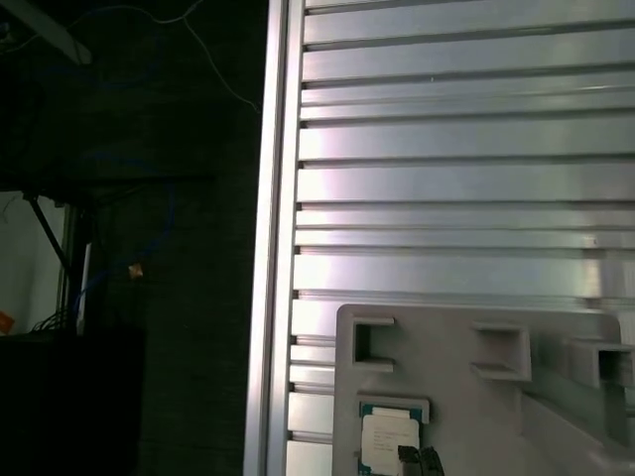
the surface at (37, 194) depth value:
1235 millimetres.
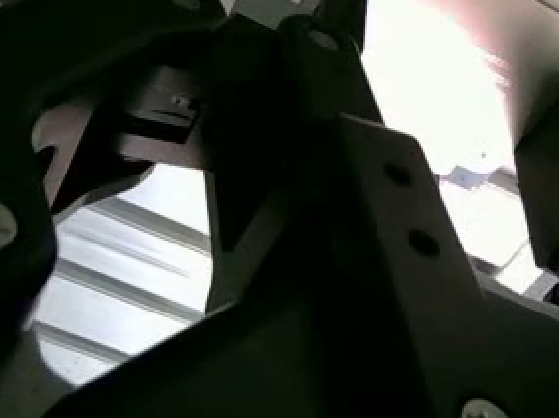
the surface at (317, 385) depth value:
73 millimetres.
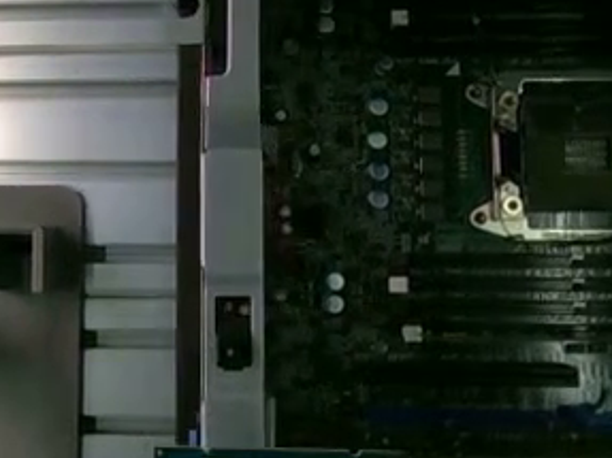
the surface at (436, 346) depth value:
376 millimetres.
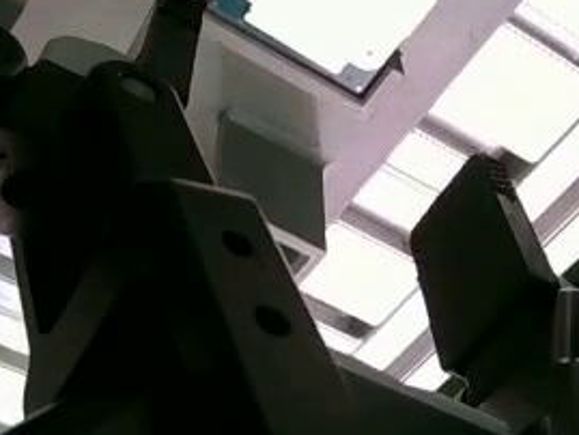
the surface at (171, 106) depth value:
114 millimetres.
